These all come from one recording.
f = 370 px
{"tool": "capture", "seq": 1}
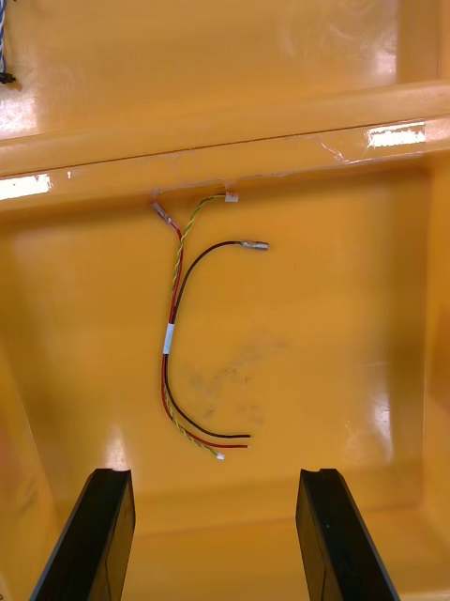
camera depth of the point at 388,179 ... 9.3in.
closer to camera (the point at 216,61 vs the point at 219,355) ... The point at 216,61.
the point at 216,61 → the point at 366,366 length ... 8.9in.
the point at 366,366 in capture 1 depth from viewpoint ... 10.7in.
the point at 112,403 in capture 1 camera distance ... 10.8in.
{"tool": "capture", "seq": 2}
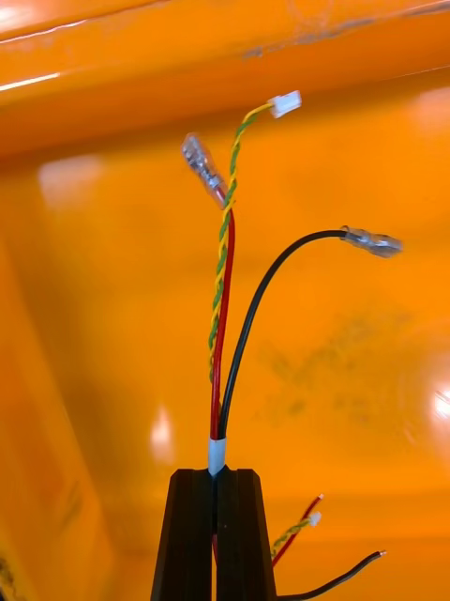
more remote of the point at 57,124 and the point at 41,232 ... The point at 41,232.
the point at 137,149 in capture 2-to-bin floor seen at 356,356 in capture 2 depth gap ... 1.1in.
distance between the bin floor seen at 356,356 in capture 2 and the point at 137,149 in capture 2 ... 6.1in.
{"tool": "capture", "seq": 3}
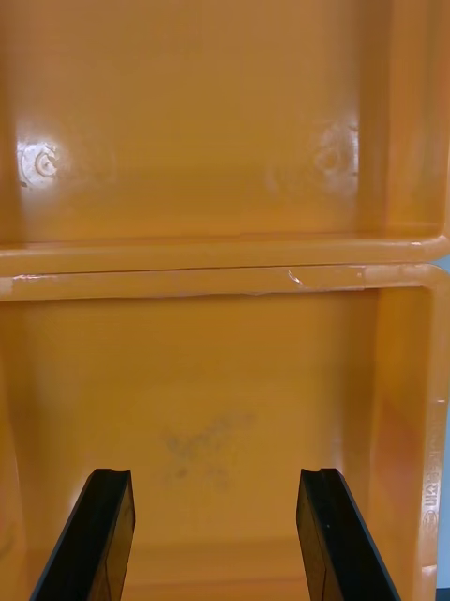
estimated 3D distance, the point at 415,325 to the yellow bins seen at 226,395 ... 6.0in.
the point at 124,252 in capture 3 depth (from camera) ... 8.7in.
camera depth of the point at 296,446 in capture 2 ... 8.8in.
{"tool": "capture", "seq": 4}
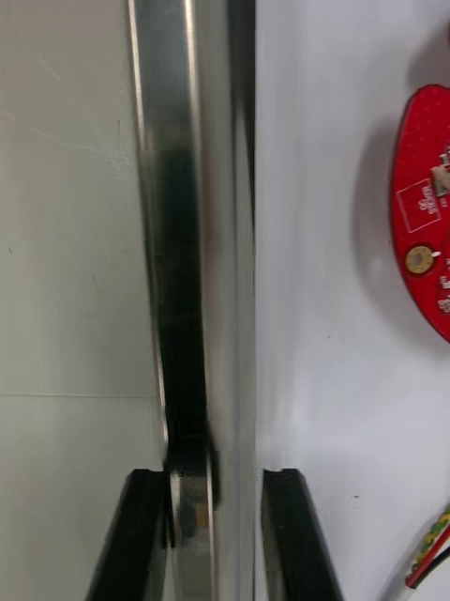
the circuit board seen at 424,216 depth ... 3.1in.
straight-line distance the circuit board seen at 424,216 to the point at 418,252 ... 0.3in.
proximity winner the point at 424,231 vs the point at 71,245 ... The point at 424,231.
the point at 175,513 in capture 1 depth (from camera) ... 12.0in.
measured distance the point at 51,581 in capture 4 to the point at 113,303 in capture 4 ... 5.2in.
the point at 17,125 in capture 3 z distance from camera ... 10.4in.
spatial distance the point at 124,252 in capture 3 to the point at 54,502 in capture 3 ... 9.3in.
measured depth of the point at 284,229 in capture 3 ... 11.3in.
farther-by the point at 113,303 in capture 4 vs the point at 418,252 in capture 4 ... 1.1in.
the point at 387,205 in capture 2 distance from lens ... 6.8in.
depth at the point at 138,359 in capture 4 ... 4.5in.
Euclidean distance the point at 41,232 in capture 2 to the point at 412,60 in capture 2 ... 7.0in.
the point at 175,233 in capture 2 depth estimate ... 7.3in.
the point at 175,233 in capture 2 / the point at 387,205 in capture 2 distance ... 4.0in.
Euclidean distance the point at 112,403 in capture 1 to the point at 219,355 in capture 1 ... 3.5in.
